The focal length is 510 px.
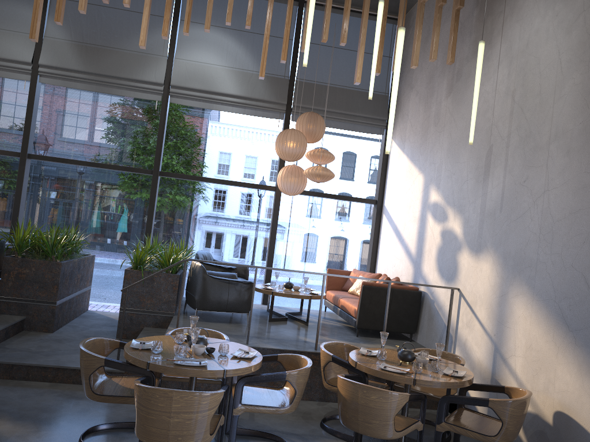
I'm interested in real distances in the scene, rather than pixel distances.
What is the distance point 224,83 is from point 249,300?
3.95 meters

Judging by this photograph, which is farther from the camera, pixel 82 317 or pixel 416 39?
pixel 82 317

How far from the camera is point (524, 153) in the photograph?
496 centimetres

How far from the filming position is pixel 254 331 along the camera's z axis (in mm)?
6284

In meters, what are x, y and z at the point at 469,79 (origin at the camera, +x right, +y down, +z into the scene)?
(2.16, -1.75, 6.30)

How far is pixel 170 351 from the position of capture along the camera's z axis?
399 centimetres

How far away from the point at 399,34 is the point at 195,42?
17.7ft

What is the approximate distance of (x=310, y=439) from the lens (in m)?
4.51

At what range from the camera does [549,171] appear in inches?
179

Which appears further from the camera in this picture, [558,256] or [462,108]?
[462,108]

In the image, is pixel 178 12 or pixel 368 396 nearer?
pixel 368 396

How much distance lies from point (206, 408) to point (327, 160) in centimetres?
524

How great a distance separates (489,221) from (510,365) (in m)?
1.50

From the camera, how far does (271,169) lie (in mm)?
26042

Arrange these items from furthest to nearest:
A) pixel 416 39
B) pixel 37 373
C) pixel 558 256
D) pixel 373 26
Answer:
pixel 373 26 → pixel 416 39 → pixel 37 373 → pixel 558 256

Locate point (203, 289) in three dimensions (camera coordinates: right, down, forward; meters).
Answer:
(-1.15, 0.87, 6.43)

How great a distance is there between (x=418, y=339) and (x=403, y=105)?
13.0 feet

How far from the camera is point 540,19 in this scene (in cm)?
497

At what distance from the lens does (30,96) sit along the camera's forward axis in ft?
26.8

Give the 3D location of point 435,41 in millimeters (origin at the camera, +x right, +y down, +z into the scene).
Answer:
(1734, -2217, 6290)

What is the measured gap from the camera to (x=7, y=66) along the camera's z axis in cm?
812

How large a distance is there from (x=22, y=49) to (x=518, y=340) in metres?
8.23

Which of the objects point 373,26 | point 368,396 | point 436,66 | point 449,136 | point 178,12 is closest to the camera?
point 368,396
